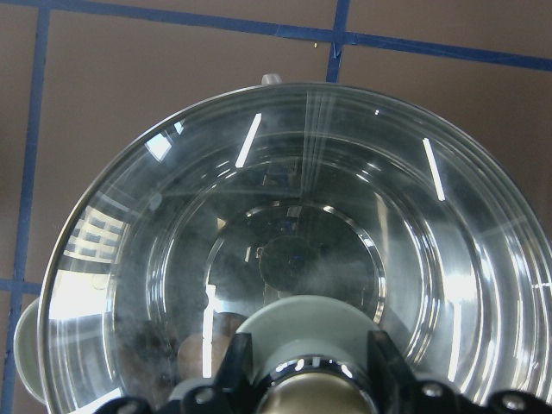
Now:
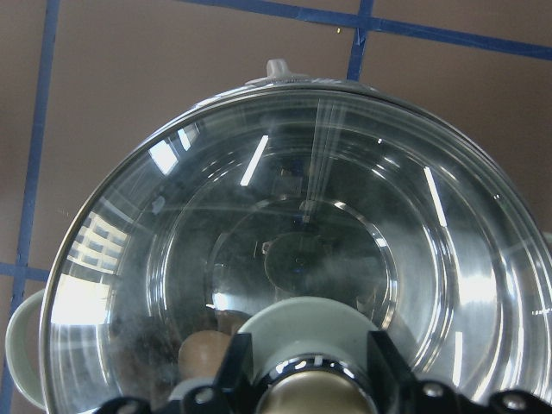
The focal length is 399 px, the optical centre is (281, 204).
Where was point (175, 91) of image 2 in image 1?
[162, 108]
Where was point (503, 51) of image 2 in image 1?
[471, 59]
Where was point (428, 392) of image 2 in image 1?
on the gripper
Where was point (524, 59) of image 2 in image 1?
[492, 66]
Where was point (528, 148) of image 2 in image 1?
[499, 150]
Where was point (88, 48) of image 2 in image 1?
[77, 69]
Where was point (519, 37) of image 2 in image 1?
[486, 46]
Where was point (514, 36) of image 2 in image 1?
[481, 45]
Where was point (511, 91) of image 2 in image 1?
[480, 97]
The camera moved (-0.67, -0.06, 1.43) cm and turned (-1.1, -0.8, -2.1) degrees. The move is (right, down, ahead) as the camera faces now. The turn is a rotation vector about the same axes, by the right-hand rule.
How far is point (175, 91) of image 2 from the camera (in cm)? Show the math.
In image 1: (162, 108)
Lens distortion: small
Without the rotation = (162, 108) rotated by (1.1, 0.8, 2.1) degrees = (171, 96)
Shift in y = 96 - 91 = 5 px, too small to triangulate
Depth by eye ~ 31.3 cm
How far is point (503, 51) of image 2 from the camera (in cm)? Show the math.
In image 1: (471, 59)
Lens distortion: small
Without the rotation = (471, 59) rotated by (1.1, 0.8, 2.1) degrees = (485, 57)
Shift in x = 485 - 503 = -18 px
Pixels from centre = 485 - 281 = 204 px
Depth = (focal length * move right - pixels from centre * move ahead) / shift = (399 * (-0.67) - 204 * 1.43) / (-18) = (-267.33 - 291.72) / (-18) = -559.05 / (-18) = 31.1 cm
